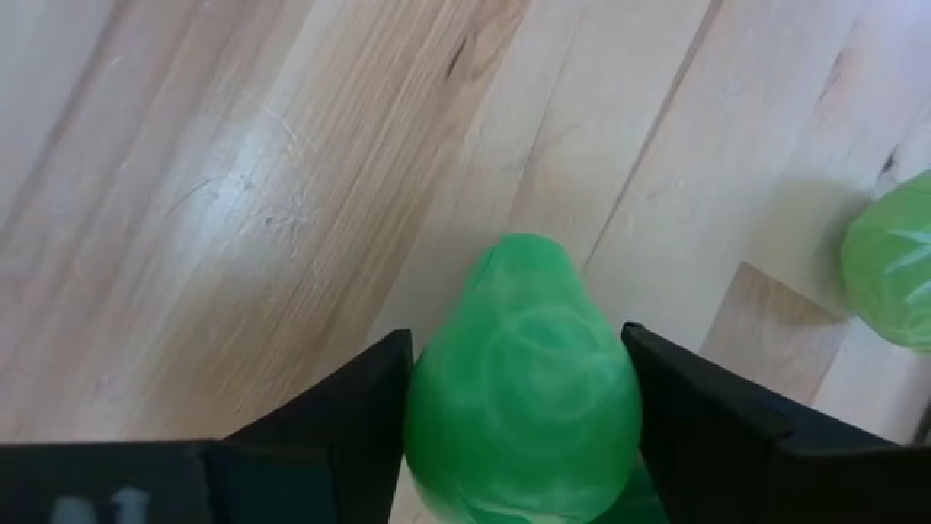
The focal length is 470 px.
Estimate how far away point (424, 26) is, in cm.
11.2
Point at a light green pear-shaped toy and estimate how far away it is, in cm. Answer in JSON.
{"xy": [520, 382], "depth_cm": 7.5}
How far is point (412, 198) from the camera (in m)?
0.115
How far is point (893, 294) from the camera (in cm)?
11.8
